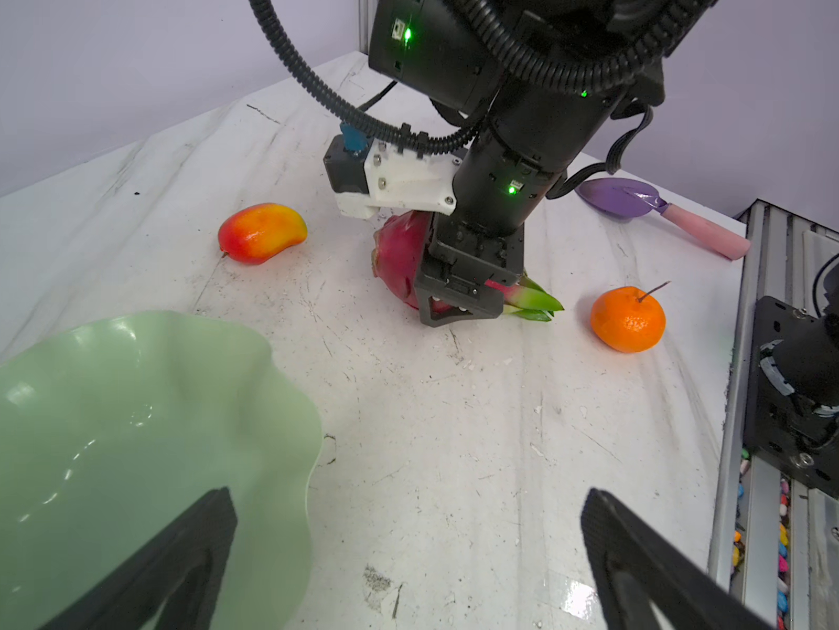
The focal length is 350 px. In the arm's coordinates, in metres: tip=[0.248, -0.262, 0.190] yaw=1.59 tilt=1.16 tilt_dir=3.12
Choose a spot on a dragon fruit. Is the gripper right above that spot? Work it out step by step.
Dragon fruit: at (397, 252)
Where the gripper would land: (388, 578)
Error right in the picture ≈ -0.001 m
Error up in the picture ≈ 0.192 m
Picture right, in the arm's axes = (cos(yaw), sin(yaw)) = (cos(1.59), sin(1.59)) = (-0.019, 1.000)
Picture up, in the arm's axes = (-sin(yaw), cos(yaw)) = (-1.000, -0.019)
Move = error right × picture right + error up × picture up = -0.001 × (-0.019, 1.000) + 0.192 × (-1.000, -0.019) = (-0.192, -0.005) m
Target = tip + move = (0.248, -0.262) + (-0.192, -0.005) = (0.056, -0.267) m
Length of the move = √((-0.192)² + (-0.005)²) = 0.192 m
Lined up (within 0.02 m)? 0.192 ≥ 0.02, so no
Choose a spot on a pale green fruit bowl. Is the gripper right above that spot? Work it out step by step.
Pale green fruit bowl: at (149, 410)
Where the gripper would land: (388, 578)
Error right in the picture ≈ -0.177 m
Error up in the picture ≈ 0.093 m
Picture right, in the arm's axes = (cos(yaw), sin(yaw)) = (cos(1.59), sin(1.59)) = (-0.019, 1.000)
Picture up, in the arm's axes = (-sin(yaw), cos(yaw)) = (-1.000, -0.019)
Move = error right × picture right + error up × picture up = -0.177 × (-0.019, 1.000) + 0.093 × (-1.000, -0.019) = (-0.090, -0.179) m
Target = tip + move = (0.248, -0.262) + (-0.090, -0.179) = (0.158, -0.441) m
Length of the move = √((-0.090)² + (-0.179)²) = 0.200 m
Lined up (within 0.02 m)? 0.200 ≥ 0.02, so no
